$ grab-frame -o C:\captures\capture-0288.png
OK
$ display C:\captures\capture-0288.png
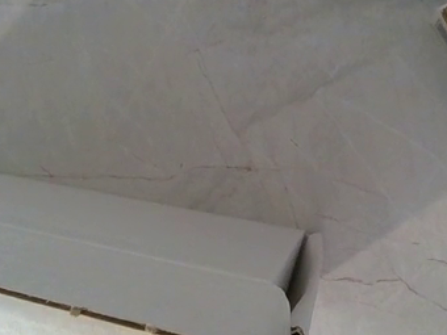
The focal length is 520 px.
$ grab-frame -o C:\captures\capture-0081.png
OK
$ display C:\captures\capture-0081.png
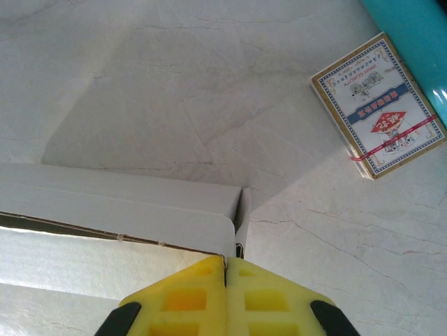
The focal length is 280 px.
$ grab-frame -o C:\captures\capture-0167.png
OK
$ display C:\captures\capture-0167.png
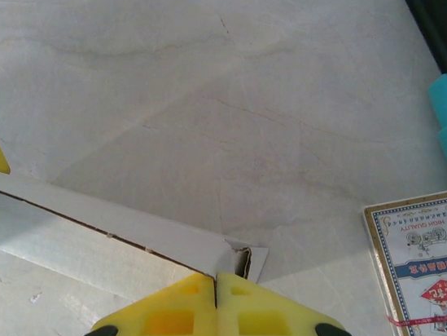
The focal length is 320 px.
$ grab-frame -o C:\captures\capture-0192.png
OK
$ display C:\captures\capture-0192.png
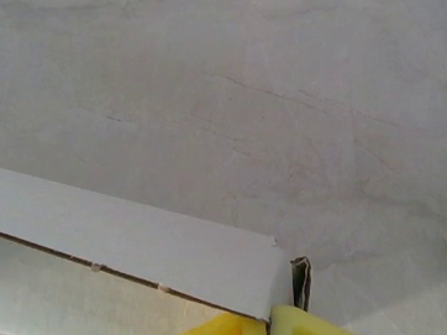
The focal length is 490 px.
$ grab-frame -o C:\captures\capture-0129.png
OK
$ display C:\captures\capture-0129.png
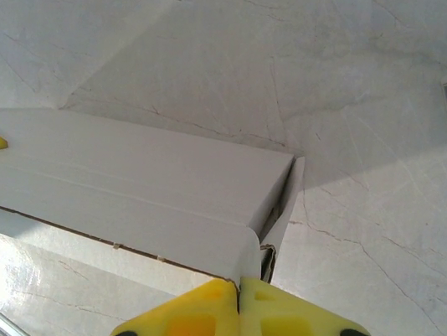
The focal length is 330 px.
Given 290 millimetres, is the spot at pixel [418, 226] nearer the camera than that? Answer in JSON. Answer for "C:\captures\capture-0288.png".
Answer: {"result": true}
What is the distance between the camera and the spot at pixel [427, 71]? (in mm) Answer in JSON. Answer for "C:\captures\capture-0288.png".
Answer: {"result_mm": 214}
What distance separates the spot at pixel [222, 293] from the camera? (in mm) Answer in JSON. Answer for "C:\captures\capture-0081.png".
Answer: {"result_mm": 67}
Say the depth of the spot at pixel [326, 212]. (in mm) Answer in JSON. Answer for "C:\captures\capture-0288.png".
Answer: {"result_mm": 225}
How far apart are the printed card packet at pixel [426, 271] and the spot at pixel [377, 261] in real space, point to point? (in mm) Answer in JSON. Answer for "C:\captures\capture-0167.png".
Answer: {"result_mm": 26}
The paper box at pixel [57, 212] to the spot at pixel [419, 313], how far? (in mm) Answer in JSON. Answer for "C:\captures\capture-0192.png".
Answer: {"result_mm": 174}
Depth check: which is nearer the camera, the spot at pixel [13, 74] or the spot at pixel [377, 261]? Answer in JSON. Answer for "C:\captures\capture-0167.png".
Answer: {"result": "spot at pixel [377, 261]"}
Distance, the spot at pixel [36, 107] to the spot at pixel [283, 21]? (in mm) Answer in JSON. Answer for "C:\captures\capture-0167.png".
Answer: {"result_mm": 244}
